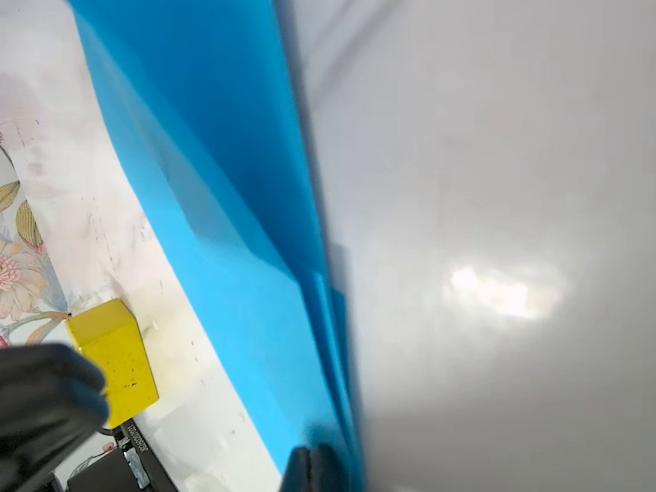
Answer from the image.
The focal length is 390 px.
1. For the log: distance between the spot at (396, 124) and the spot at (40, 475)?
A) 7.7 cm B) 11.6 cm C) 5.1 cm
A
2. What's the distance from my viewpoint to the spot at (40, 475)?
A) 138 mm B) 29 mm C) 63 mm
C
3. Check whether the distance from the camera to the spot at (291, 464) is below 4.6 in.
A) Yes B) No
A
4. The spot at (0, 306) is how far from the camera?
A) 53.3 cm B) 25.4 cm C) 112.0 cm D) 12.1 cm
A
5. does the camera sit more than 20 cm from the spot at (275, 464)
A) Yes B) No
B
